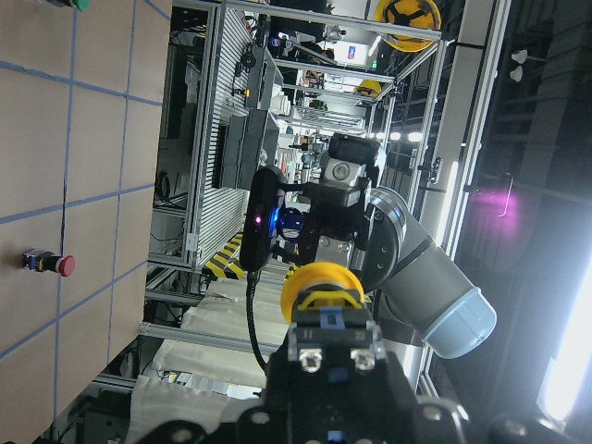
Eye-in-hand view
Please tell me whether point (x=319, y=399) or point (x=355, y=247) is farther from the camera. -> Point (x=355, y=247)
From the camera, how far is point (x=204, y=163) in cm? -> Roughly 188.9 centimeters
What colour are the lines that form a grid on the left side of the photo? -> The grid lines are blue.
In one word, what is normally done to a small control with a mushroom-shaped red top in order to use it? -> Pressing
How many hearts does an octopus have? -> An octopus has three hearts.
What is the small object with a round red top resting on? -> A tan tabletop
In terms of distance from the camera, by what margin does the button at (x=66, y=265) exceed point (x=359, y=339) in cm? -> Roughly 61.3 centimeters
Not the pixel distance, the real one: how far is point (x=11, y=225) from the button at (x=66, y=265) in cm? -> Roughly 10.8 centimeters
